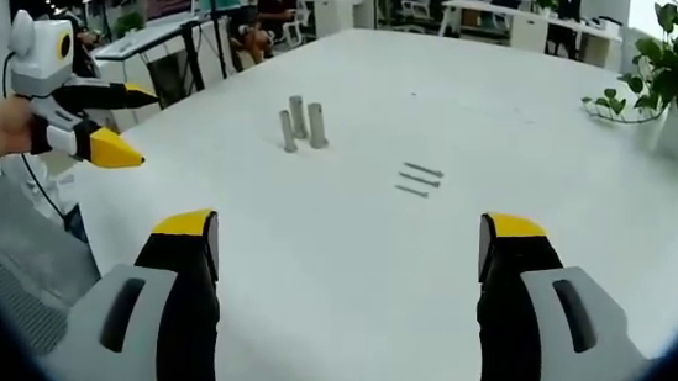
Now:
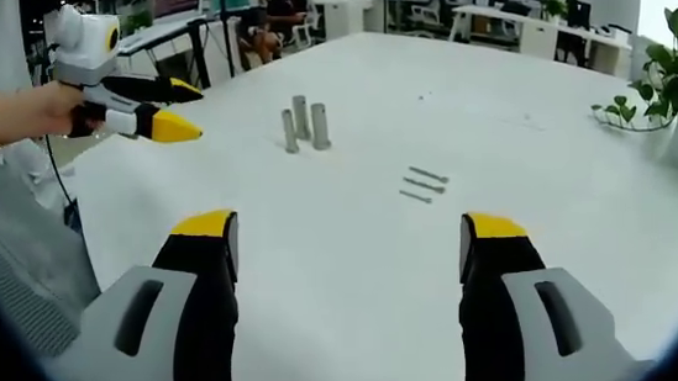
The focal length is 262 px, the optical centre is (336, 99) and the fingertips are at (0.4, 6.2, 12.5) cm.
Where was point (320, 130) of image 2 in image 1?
[317, 129]
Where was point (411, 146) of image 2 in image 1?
[405, 141]
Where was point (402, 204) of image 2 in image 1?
[398, 199]
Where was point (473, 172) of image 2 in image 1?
[467, 164]
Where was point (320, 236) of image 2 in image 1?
[320, 232]
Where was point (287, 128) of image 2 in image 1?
[285, 128]
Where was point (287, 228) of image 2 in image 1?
[287, 226]
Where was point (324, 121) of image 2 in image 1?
[320, 120]
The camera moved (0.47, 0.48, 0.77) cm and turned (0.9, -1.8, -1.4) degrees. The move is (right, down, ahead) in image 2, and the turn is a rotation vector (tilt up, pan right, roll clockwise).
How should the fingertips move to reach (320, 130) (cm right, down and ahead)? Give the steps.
In image 1: (317, 129)
Lens distortion: small
With the camera's turn undone = (317, 129) rotated by (-0.9, 1.8, 1.4) degrees = (324, 133)
Shift in x = 324 − 320 = 4 px, too small to triangulate
Depth by eye ≈ 35.2 cm
Right of the camera = (x − centre x) × depth / focal length = (320 − 336) × 35.2 / 262 = -2.1 cm
Down from the camera = (y − centre y) × depth / focal length = (130 − 99) × 35.2 / 262 = 4.2 cm
From the fingertips = (right, down, depth) − fingertips = (-2.1, 4.2, 35.2) − (0.4, 6.2, 12.5) = (-2.5, -2.0, 22.7) cm
Between the fingers? no
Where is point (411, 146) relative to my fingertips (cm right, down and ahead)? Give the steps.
In image 1: (405, 141)
Lens distortion: small
With the camera's turn undone = (405, 141) rotated by (-0.9, 1.8, 1.4) degrees = (413, 147)
Shift in x = 413 − 411 = 2 px, too small to triangulate
Depth by eye ≈ 35.7 cm
Right of the camera ≈ 10.7 cm
Down from the camera ≈ 6.6 cm
From the fingertips = (right, down, depth) − fingertips = (10.7, 6.6, 35.7) − (0.4, 6.2, 12.5) = (10.3, 0.4, 23.2) cm
Between the fingers? no
